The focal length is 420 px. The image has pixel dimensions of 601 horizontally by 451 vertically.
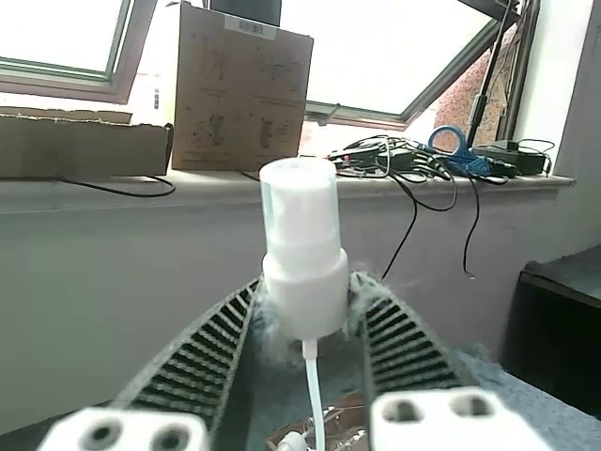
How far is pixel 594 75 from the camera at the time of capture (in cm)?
109.3

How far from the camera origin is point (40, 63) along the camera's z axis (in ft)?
2.520

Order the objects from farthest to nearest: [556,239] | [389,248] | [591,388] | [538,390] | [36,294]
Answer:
[556,239], [591,388], [389,248], [538,390], [36,294]

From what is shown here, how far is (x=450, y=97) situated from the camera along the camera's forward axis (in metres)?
1.343

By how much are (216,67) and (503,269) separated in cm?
89.2

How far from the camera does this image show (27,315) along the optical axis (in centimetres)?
42.1

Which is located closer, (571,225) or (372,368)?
(372,368)

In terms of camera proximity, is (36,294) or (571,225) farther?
(571,225)

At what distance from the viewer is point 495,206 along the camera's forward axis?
3.116 ft

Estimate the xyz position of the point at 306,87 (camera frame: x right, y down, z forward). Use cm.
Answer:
(0.8, -18.5, 57.0)

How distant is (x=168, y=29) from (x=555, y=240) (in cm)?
118.1

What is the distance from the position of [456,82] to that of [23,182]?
1.256m

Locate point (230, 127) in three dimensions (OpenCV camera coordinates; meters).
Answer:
(-0.088, -0.124, 0.532)

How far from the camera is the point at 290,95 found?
0.561 meters

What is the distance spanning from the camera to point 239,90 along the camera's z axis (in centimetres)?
52.3

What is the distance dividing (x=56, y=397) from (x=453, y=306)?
79.2 centimetres

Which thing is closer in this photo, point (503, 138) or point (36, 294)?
point (36, 294)

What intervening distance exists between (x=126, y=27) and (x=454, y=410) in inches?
35.20

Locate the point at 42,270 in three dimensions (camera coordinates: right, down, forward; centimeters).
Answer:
(-25.4, 4.4, 41.8)

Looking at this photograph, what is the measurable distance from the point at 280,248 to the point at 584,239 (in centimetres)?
156.7

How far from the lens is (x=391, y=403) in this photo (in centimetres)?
8.0

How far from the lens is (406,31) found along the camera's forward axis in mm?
1129

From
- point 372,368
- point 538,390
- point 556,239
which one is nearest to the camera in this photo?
point 372,368
